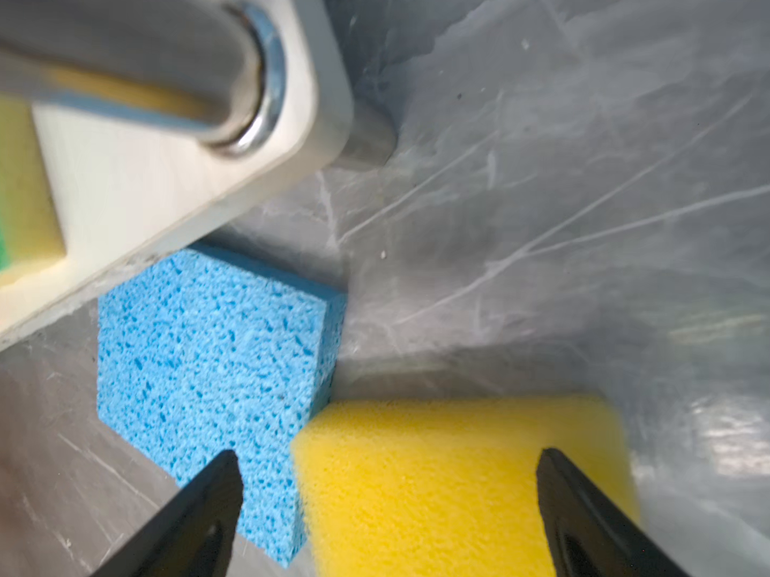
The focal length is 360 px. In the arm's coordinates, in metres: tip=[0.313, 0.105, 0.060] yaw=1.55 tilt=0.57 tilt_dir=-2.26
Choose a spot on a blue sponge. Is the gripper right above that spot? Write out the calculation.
Blue sponge: at (219, 333)
Where the gripper would land: (423, 413)
Error right in the image ≈ -0.102 m
Error up in the image ≈ 0.011 m
Image right, in the arm's axes = (cos(yaw), sin(yaw)) = (cos(1.55), sin(1.55)) = (0.021, 1.000)
Image up, in the arm's axes = (-sin(yaw), cos(yaw)) = (-1.000, 0.021)
Move = error right × image right + error up × image up = -0.102 × (0.021, 1.000) + 0.011 × (-1.000, 0.021) = (-0.013, -0.102) m
Goal = tip + move = (0.313, 0.105) + (-0.013, -0.102) = (0.300, 0.003) m
Distance to move = √((-0.013)² + (-0.102)²) = 0.103 m
Lined up (within 0.02 m)? 0.103 ≥ 0.02, so no
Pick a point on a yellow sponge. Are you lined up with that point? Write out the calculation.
Yellow sponge: at (416, 476)
Where the gripper would land: (423, 413)
Error right in the image ≈ 0.000 m
Error up in the image ≈ -0.017 m
Image right, in the arm's axes = (cos(yaw), sin(yaw)) = (cos(1.55), sin(1.55)) = (0.021, 1.000)
Image up, in the arm's axes = (-sin(yaw), cos(yaw)) = (-1.000, 0.021)
Move = error right × image right + error up × image up = 0.000 × (0.021, 1.000) + (-0.017) × (-1.000, 0.021) = (0.017, 0.000) m
Goal = tip + move = (0.313, 0.105) + (0.017, 0.000) = (0.330, 0.105) m
Distance to move = √(0.017² + 0.000²) = 0.017 m
Lined up (within 0.02 m)? 0.017 < 0.02, so yes
